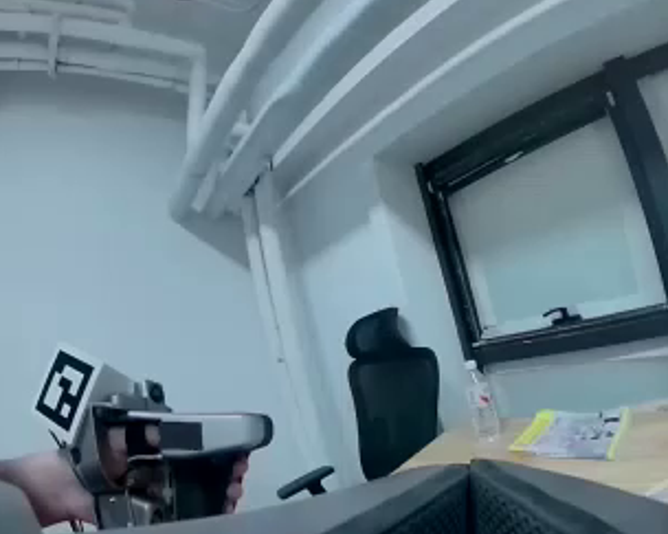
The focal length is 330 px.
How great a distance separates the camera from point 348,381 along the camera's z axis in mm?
1472

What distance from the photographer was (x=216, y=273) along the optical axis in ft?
6.201

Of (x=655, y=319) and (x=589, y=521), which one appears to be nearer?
(x=589, y=521)

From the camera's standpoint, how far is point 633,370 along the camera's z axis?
2.589 ft

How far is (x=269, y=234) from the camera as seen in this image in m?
1.718

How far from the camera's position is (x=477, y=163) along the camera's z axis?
1.252m

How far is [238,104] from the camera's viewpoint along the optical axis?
1215 mm

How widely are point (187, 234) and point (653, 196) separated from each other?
2108 millimetres

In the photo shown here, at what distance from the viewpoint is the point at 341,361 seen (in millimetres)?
1619

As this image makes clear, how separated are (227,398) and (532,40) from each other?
1.960 meters

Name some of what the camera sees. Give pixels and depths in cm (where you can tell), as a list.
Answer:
- small water bottle (486,394)
- yellow booklet (570,431): 57.4 cm

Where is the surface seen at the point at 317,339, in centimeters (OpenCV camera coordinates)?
(-9.3, 36.7, 174.3)

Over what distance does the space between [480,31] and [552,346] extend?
1.187 metres

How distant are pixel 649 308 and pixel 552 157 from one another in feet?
2.204

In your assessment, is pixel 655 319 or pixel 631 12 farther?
pixel 655 319

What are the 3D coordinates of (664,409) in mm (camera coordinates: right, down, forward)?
(733, 339, 456)

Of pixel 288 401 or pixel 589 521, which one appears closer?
pixel 589 521

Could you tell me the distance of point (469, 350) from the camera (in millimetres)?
1313
